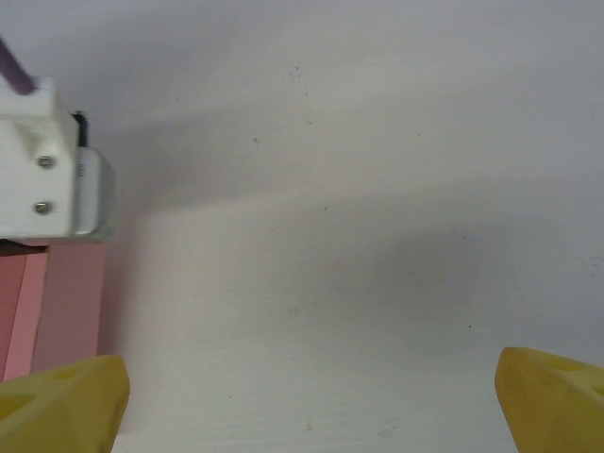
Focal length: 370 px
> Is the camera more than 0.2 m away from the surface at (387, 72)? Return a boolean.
true
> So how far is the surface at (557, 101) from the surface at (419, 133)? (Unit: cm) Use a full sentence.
A string stretched from the surface at (557, 101) to the surface at (419, 133) would measure 8.8 cm.
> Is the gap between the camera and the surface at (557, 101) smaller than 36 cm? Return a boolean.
true
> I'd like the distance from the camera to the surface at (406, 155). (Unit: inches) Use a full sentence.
The z-distance from the camera to the surface at (406, 155) is 9.7 in.
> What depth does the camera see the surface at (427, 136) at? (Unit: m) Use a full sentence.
The surface at (427, 136) sits 0.249 m from the camera.
